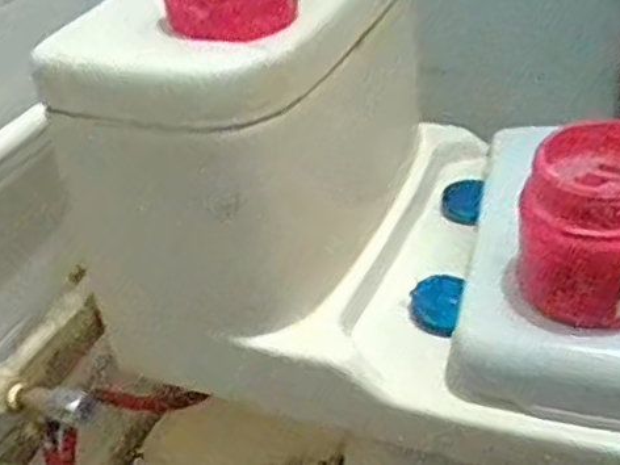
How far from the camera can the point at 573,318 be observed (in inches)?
20.91

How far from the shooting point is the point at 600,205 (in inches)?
18.80

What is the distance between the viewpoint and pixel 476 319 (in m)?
0.565

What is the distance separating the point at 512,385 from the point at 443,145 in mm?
363

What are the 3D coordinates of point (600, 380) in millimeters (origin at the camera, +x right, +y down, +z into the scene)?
(195, 99, 536)

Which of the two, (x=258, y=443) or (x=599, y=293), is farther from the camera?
(x=258, y=443)

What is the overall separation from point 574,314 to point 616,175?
3.98 inches

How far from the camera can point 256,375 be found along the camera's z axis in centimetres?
65.1

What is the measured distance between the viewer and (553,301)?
53.0cm

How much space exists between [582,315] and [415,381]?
0.130 metres

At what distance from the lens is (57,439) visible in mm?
755

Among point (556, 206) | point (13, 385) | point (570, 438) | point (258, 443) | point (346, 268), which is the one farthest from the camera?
point (258, 443)

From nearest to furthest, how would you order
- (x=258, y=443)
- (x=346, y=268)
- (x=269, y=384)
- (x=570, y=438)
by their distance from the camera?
1. (x=570, y=438)
2. (x=269, y=384)
3. (x=346, y=268)
4. (x=258, y=443)

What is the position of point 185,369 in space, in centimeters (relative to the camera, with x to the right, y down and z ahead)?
(-10.7, 11.8, 68.7)

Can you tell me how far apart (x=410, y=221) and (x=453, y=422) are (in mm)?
268

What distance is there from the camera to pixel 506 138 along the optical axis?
0.834 meters

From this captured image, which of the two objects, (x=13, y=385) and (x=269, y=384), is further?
(x=13, y=385)

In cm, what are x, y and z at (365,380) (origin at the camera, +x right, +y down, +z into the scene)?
(4.1, 10.8, 58.2)

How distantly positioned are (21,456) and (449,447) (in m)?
0.412

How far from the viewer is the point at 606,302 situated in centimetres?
52.1

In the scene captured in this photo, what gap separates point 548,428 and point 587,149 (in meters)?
0.192

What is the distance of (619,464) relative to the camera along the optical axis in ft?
1.763

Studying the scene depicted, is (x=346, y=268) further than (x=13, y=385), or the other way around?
(x=346, y=268)
